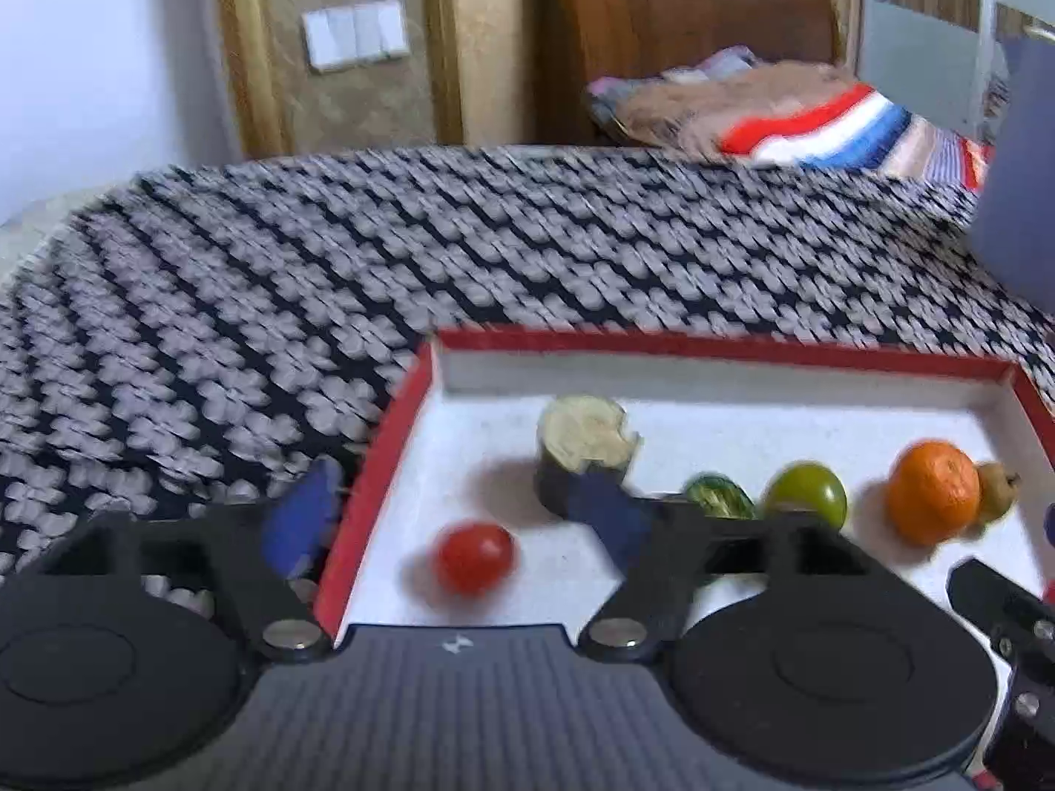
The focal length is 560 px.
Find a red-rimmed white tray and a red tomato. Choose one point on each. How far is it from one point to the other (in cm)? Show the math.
Red-rimmed white tray: at (722, 345), depth ≈ 21.3 cm
Red tomato: at (475, 556), depth ≈ 16.4 cm
Difference across the image ≈ 12.3 cm
Depth difference = 21.3 - 16.4 = 4.9 cm
Straight-line distance = √(difference across the image² + depth difference²) = √(12.3² + 4.9²) = 13.2 cm
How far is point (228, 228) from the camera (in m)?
0.418
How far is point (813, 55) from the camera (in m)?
1.612
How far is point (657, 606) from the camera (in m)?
0.064
